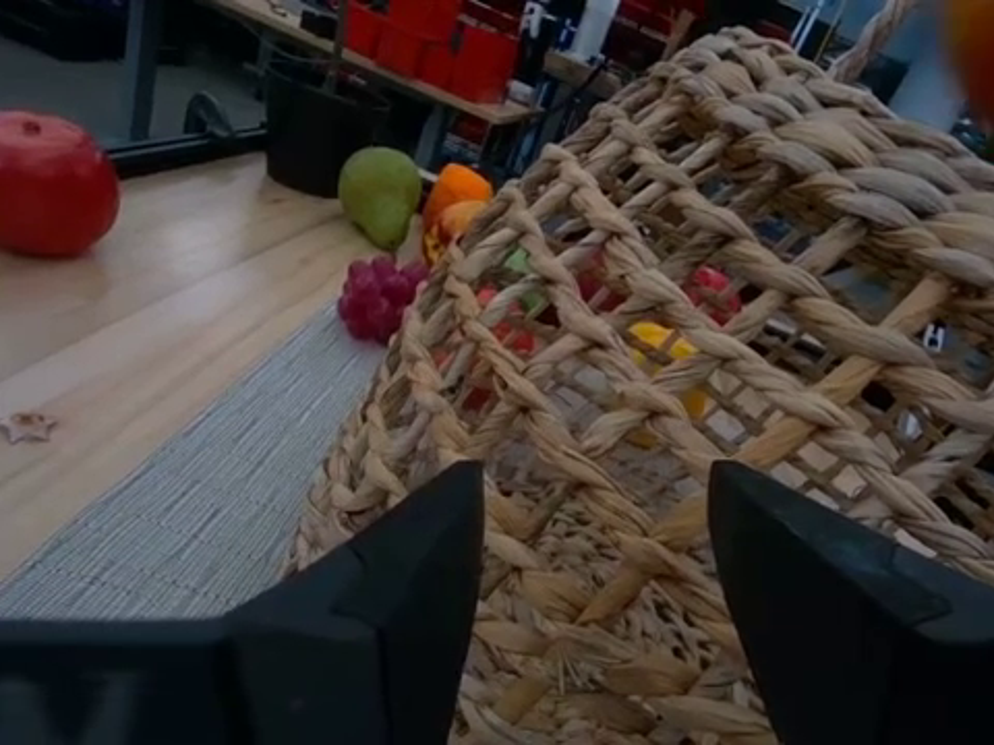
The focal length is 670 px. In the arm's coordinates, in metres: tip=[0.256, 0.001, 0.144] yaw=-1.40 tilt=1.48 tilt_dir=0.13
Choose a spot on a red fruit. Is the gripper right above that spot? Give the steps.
Red fruit: pixel (34, 172)
Spot straight below the gripper: below the picture
Error right in the picture ≈ -0.277 m
Error up in the picture ≈ 0.293 m
Picture right, in the arm's axes = (cos(yaw), sin(yaw)) = (cos(-1.40), sin(-1.40)) = (0.170, -0.985)
Picture up, in the arm's axes = (-sin(yaw), cos(yaw)) = (0.985, 0.170)
Move = error right * picture right + error up * picture up = -0.277 * (0.170, -0.985) + 0.293 * (0.985, 0.170) = (0.242, 0.323) m
New position = tip + move = (0.256, 0.001) + (0.242, 0.323) = (0.498, 0.324) m
Length of the move = sqrt(0.242^2 + 0.323^2) = 0.404 m
Lined up (within 0.02 m)? 0.404 >= 0.02, so no
